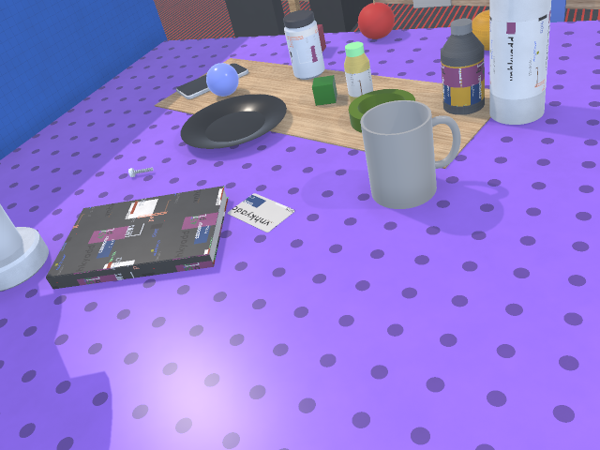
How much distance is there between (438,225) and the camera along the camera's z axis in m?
0.684

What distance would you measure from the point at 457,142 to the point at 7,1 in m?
0.894

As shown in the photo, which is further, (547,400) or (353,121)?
(353,121)

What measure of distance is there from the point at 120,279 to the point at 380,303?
1.112ft

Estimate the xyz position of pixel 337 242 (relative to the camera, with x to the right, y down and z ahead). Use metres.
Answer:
(0.046, 0.021, 0.698)

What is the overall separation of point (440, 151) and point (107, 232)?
1.571 feet

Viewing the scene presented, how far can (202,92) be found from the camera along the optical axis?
1.139 metres

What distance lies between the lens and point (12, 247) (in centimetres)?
76.1

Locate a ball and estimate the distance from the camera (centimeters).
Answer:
(222, 80), 106.7 centimeters

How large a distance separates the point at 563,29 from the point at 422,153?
0.564m

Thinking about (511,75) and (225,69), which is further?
(225,69)

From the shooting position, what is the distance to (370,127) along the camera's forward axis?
72.7 cm

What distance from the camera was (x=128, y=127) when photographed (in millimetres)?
1093

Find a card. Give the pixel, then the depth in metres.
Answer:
(261, 212), 0.780 metres

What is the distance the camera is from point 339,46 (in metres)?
1.200

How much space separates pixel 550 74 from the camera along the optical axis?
91.9 centimetres

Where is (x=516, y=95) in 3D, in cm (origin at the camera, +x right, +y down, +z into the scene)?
(30.1, -18.1, 79.1)

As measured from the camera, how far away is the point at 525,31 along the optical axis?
735mm

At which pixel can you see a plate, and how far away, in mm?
(233,121), 1007 mm

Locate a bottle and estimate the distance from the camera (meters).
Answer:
(462,70), 0.827 meters

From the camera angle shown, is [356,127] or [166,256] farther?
[356,127]
